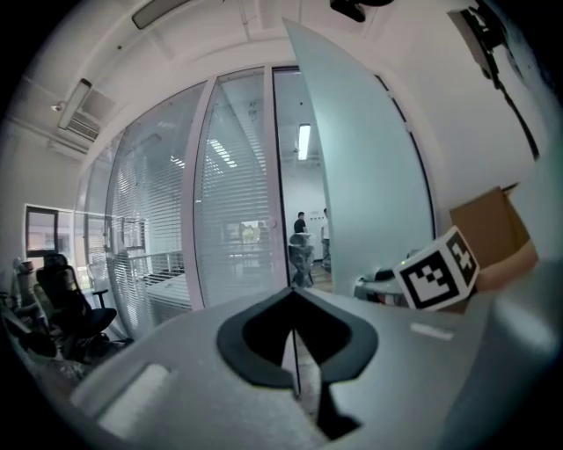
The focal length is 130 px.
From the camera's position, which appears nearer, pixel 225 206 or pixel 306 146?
pixel 225 206

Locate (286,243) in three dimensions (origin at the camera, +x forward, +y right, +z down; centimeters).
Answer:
(53.9, 0.3, 8.4)

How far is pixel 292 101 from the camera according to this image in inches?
82.26

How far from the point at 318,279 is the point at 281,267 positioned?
7.779 ft

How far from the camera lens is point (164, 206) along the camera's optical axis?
0.584 meters

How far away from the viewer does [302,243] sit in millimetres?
1587

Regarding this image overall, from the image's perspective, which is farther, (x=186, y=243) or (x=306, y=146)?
(x=306, y=146)

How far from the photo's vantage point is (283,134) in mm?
3016

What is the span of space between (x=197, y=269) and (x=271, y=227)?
39.8cm

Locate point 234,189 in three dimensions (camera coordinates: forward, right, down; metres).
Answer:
(0.551, -0.225, -0.147)

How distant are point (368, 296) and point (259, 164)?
58.6 cm

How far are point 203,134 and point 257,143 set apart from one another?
339mm

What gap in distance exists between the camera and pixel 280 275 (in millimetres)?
510

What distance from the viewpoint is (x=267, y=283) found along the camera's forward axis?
1.689 feet

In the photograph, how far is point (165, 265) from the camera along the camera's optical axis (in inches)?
21.83

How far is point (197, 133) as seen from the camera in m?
0.571

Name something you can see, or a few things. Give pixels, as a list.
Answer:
- door [370,193]
